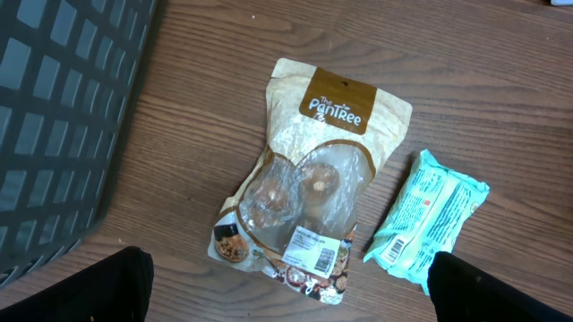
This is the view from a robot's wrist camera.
- Would pushing the Pantree pouch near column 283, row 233 to the left, as seen from the camera, move it toward the green packet near column 442, row 195?
= no
- If someone named the wrong side of the green packet near column 442, row 195 for the barcode strip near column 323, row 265 from the camera's view, which side would a correction say: right or left?
= left
